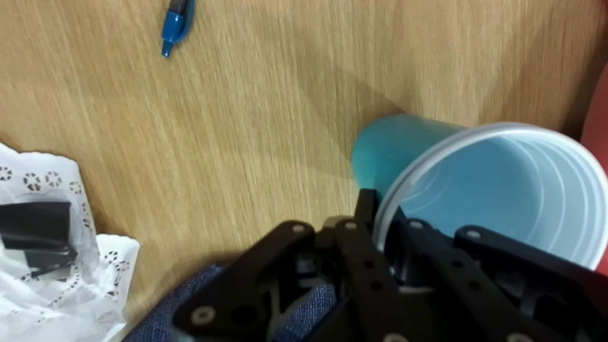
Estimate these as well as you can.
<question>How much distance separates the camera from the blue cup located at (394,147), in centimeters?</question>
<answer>That's 18.7 cm.</answer>
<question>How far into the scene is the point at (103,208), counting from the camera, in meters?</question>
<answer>Depth: 0.282 m.</answer>
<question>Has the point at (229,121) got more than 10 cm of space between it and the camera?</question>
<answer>yep</answer>
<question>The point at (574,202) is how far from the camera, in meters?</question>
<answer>Maybe 0.162 m.</answer>
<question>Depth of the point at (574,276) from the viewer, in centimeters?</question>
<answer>It's roughly 9.8 cm from the lens.</answer>
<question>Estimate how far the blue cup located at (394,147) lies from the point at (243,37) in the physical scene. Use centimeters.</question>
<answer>roughly 13.2 cm</answer>
